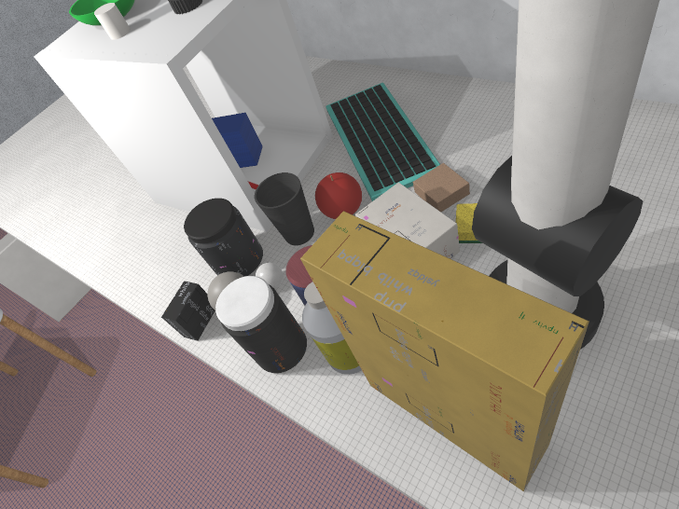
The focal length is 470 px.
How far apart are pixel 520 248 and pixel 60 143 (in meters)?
1.204

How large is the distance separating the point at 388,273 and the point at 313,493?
3.796ft

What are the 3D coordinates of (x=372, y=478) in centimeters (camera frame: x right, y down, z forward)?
(9.2, 61.8, 128.1)

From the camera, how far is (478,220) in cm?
47.1

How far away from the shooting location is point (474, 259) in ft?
2.199

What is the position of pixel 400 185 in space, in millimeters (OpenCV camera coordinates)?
(93, -104, 704)

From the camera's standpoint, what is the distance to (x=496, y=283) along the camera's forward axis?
0.321 m

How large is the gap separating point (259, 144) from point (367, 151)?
0.223 m

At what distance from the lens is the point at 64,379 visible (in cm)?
177.3

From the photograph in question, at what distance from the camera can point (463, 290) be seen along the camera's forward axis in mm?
324

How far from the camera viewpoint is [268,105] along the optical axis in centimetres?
91.8

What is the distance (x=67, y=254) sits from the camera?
0.921 m

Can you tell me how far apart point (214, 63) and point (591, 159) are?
0.749 metres

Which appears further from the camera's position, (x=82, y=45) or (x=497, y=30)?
(x=497, y=30)

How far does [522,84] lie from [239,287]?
38.4 cm

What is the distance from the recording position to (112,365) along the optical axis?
175.3 cm

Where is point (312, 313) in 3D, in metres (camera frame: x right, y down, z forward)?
(-0.030, 0.067, 0.529)

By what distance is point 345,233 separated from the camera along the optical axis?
0.384 meters

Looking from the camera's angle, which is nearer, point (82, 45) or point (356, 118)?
point (82, 45)

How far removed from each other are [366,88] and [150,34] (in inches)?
18.91
